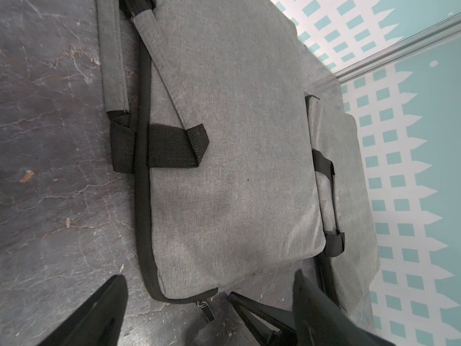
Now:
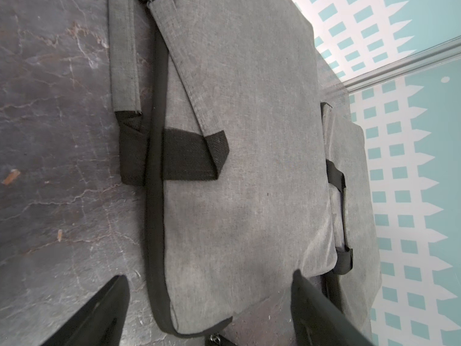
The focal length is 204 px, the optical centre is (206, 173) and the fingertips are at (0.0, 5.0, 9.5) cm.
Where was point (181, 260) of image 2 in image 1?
[166, 235]
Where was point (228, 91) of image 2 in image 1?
[207, 89]
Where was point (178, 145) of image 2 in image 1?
[162, 137]
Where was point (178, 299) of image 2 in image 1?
[164, 267]
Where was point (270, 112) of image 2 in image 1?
[250, 106]
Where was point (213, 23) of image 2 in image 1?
[191, 30]
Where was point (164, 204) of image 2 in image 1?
[150, 188]
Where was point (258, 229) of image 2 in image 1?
[240, 211]
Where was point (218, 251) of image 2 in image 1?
[202, 229]
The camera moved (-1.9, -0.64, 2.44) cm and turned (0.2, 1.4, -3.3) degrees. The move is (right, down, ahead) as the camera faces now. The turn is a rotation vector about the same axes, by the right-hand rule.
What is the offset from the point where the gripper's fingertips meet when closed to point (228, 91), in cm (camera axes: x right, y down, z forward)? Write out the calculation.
In image 1: (207, 89)
Lens distortion: small
Corrected for the turn = (207, 89) rotated by (-0.2, -1.4, 3.3) degrees = (207, 90)
Shift in x = 207 - 228 = -21 px
Pixels from centre = 207 - 206 = 1 px
Depth = (focal length × move right - pixels from centre × move ahead) / shift = (204 × (-1.9) - 1 × 2.44) / (-21) = (-387.6 - 2.44) / (-21) = -390.04 / (-21) = 18.6 cm
Right of the camera ≈ 2.0 cm
Down from the camera ≈ -7.0 cm
Offset = (right, down, depth) - fingertips = (2.0, -7.0, 18.6) - (0.0, 5.0, 9.5) = (2.0, -12.0, 9.1) cm
Between the fingers? no
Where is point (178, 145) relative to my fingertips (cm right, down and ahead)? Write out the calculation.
In image 1: (162, 137)
Lens distortion: small
Corrected for the turn = (162, 137) rotated by (-0.2, -1.4, 3.3) degrees = (159, 135)
Shift in x = 159 - 178 = -19 px
Pixels from centre = 159 - 206 = -47 px
Depth = (focal length × move right - pixels from centre × move ahead) / shift = (204 × (-1.9) - (-47) × 2.44) / (-19) = (-387.6 - (-114.68)) / (-19) = -272.92 / (-19) = 14.4 cm
Right of the camera ≈ -2.0 cm
Down from the camera ≈ -1.8 cm
Offset = (right, down, depth) - fingertips = (-2.0, -1.8, 14.4) - (0.0, 5.0, 9.5) = (-2.0, -6.8, 4.9) cm
Between the fingers? no
